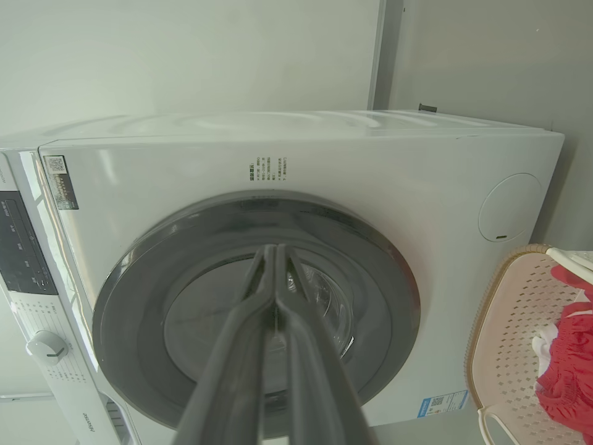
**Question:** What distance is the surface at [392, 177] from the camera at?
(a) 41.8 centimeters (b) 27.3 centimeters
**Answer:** a

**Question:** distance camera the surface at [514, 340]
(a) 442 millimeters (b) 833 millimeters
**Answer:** a

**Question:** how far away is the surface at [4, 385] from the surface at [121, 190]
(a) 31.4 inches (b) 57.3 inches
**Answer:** b

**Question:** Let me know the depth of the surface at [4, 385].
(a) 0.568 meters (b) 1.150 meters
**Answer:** b

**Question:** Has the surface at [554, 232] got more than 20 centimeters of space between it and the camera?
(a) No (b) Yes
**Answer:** b

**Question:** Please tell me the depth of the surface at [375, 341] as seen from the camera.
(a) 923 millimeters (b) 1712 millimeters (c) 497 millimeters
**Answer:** c

